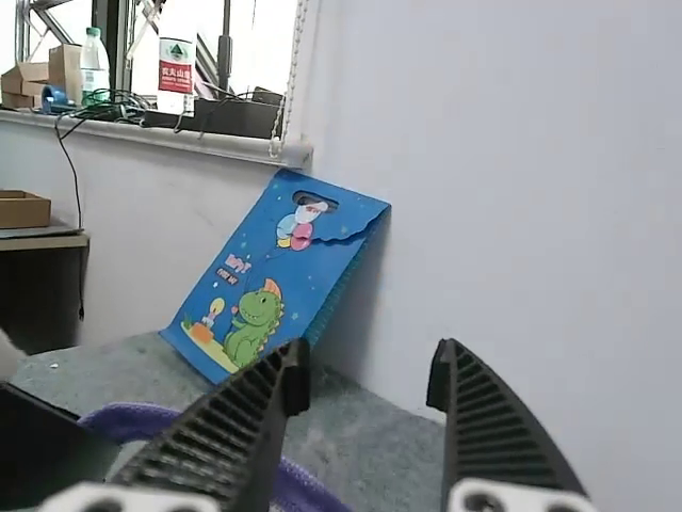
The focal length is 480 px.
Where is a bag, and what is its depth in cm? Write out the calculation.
Location: (271, 290)
Opposite edges: (208, 378), (345, 190)
Span in the image = sqrt((345 - 208)^2 + (378 - 190)^2) = 233 px
Real span: about 25.6 cm
Distance = focal length * real span / span in the image = 480 * 25.6 / 233 = 52.7 cm
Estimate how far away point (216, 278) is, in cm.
59.4
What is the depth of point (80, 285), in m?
1.064
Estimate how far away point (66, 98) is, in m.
1.142
